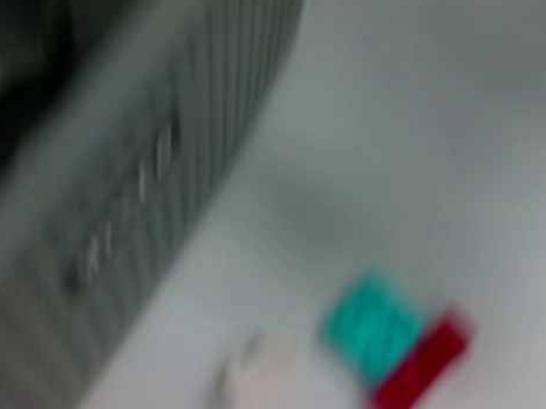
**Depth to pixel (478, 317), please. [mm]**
Maybe 301 millimetres.

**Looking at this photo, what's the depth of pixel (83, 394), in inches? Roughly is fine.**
About 11 inches.

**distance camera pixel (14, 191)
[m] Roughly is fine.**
The depth is 0.14 metres.

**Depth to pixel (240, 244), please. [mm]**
304 millimetres.

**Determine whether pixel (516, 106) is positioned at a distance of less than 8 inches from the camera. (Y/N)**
N

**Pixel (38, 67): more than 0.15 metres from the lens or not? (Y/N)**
Y

